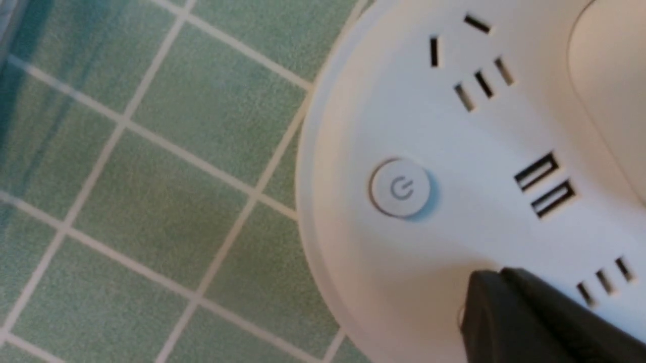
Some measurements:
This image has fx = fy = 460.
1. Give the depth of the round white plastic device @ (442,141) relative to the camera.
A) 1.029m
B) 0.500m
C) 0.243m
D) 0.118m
D
